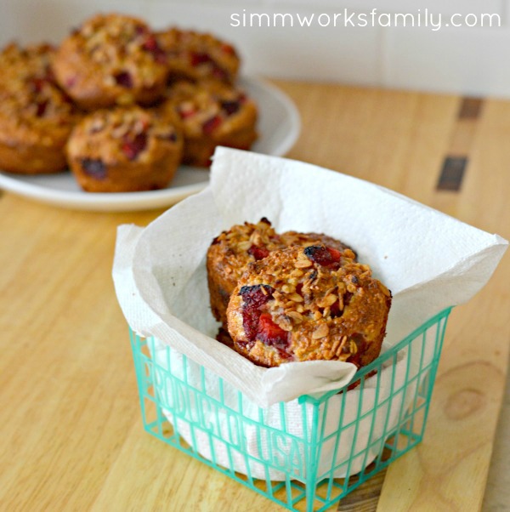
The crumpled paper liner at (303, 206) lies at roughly 65 cm from the camera.
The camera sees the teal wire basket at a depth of 56 cm.
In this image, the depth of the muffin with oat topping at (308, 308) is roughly 55 cm.
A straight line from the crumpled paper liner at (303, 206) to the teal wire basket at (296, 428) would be 13 cm long.
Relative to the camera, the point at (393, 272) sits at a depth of 61 cm.
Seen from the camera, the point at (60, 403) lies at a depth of 66 cm.
